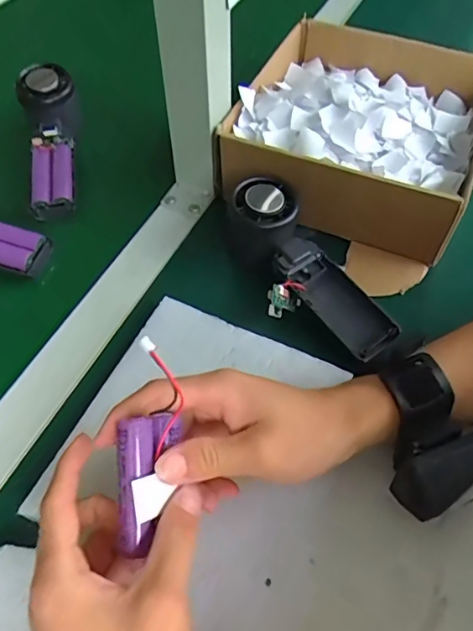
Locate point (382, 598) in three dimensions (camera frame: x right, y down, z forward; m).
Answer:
(0.081, 0.158, 0.272)

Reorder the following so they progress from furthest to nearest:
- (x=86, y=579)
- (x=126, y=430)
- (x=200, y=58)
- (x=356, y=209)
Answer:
(x=356, y=209) → (x=200, y=58) → (x=126, y=430) → (x=86, y=579)

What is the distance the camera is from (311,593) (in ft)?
0.898

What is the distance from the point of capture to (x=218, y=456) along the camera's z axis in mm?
246

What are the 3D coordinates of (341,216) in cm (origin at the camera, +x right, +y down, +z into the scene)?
(8.6, -8.1, 40.0)

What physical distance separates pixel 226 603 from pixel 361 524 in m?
0.089

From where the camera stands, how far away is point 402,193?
357 millimetres

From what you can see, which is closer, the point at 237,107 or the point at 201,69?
the point at 201,69

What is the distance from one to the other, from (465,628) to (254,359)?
19.8 centimetres

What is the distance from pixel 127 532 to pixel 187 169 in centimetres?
31.3

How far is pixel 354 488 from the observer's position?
0.299 meters

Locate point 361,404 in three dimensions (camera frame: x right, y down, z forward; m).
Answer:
(0.070, 0.050, 0.274)

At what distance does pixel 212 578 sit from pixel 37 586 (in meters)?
0.102

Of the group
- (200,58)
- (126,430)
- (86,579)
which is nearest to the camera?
(86,579)

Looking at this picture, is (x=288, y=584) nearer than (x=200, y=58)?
Yes

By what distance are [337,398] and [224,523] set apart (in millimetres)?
99

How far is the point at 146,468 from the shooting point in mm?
240

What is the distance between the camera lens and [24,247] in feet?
1.314

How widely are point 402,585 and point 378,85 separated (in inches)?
17.17

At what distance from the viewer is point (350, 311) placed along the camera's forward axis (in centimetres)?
36.5

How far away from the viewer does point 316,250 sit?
38.5 centimetres

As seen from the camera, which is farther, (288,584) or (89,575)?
(288,584)

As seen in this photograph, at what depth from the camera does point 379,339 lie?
35.2cm
